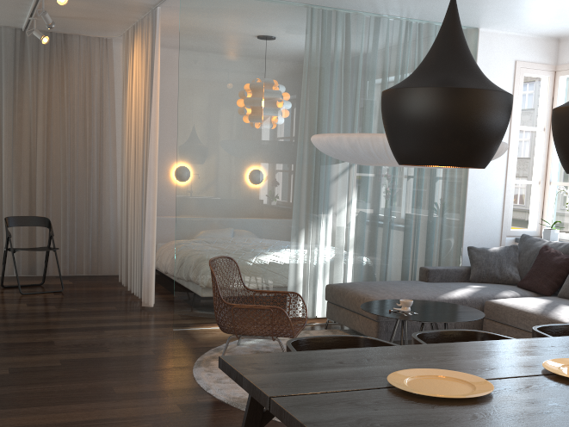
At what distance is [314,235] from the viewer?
6832mm

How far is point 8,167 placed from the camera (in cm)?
867

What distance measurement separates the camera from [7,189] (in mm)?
8624

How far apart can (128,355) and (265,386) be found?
10.7 feet

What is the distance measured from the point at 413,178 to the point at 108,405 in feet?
12.8

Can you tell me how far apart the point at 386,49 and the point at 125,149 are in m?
3.08

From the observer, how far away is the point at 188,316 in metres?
6.45

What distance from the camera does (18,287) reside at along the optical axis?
782cm

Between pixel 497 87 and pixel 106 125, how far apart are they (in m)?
7.22

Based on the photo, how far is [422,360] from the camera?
2878 mm

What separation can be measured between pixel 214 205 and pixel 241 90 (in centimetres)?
98

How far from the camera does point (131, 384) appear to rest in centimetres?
475

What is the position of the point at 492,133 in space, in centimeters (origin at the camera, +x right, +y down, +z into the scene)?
(63, -24, 231)

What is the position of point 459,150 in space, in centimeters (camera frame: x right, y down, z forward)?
(52, -19, 229)

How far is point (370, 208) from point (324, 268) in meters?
0.70

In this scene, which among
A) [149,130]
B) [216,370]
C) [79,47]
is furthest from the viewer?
[79,47]

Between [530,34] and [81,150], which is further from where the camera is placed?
[81,150]

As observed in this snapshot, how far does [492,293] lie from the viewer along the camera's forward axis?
6.32 m

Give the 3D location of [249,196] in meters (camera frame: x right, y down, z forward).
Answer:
(-0.30, -0.14, 6.58)

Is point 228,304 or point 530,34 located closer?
point 228,304

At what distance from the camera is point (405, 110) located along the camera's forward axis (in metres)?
2.32

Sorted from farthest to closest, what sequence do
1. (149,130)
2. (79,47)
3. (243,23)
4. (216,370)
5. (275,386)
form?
1. (79,47)
2. (149,130)
3. (243,23)
4. (216,370)
5. (275,386)

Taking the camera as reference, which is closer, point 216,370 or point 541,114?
point 216,370
